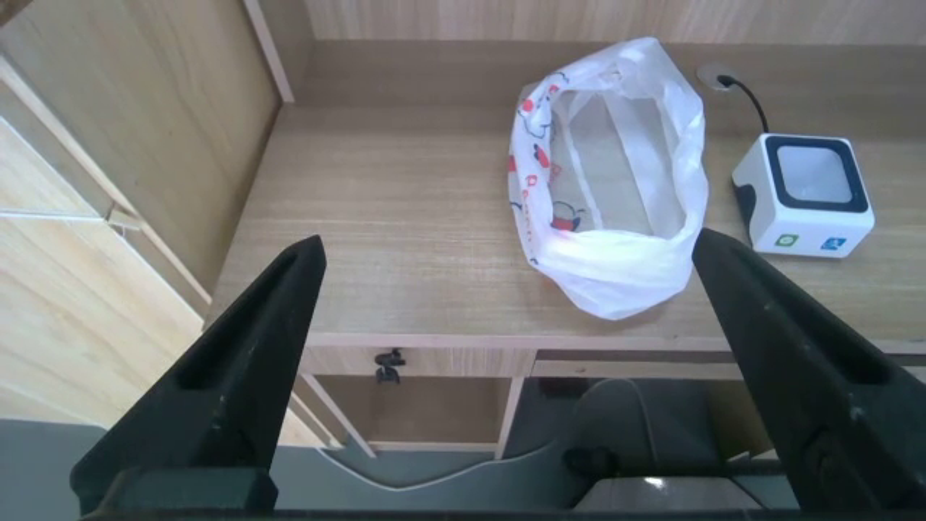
Operator: teleop here, will the bag at pixel column 605, row 171 fit between the pads at 30 cm open? Reply YES or NO.
Robot: YES
Operator: Checking: how far is the bag at pixel column 605, row 171 from my camera right now (cm)? Roughly is fine.
Robot: 53 cm
